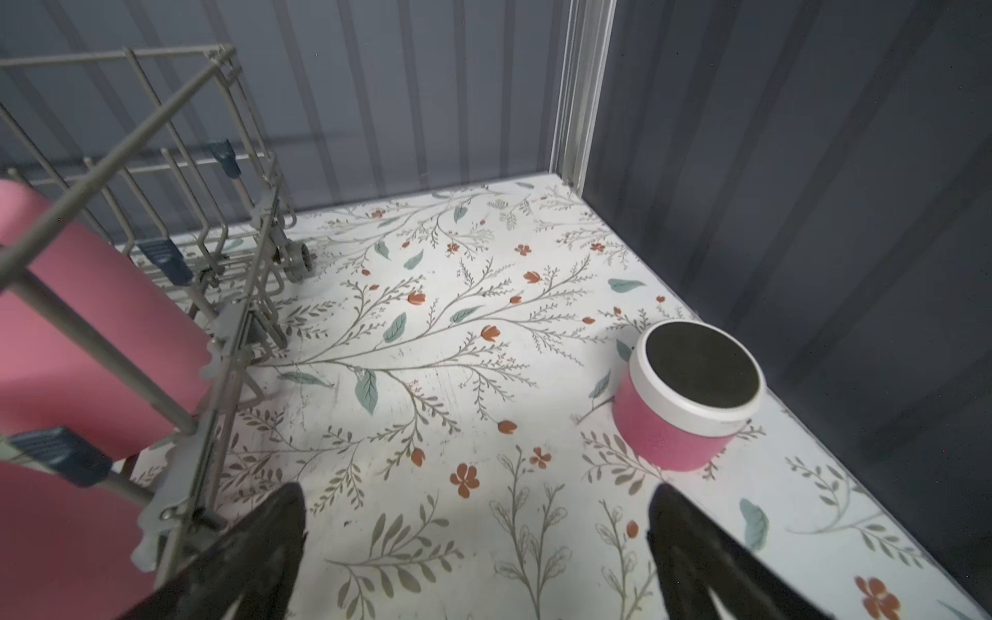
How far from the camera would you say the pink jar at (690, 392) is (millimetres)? approx. 171 mm
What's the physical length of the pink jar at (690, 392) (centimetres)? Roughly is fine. approx. 8 cm
